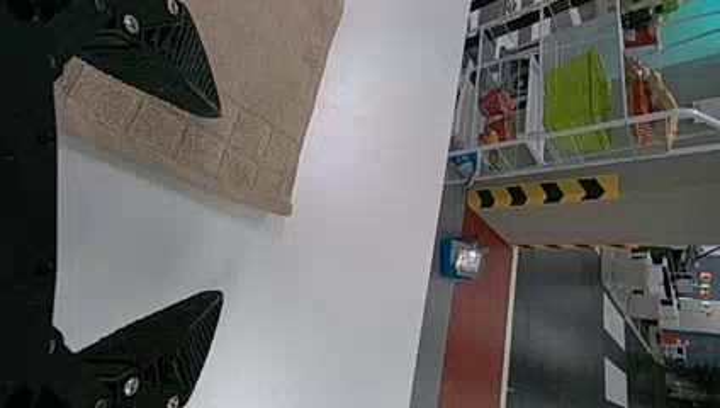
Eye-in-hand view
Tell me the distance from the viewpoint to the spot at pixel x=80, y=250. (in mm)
Approximately 188 millimetres.

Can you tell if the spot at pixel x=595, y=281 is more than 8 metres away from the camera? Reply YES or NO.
NO.

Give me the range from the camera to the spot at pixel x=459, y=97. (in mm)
Approximately 2058 millimetres.

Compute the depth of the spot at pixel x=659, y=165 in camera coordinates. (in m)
Approximately 1.705 metres.

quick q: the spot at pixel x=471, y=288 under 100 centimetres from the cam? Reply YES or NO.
NO.

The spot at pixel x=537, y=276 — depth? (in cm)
Approximately 323.7 centimetres.

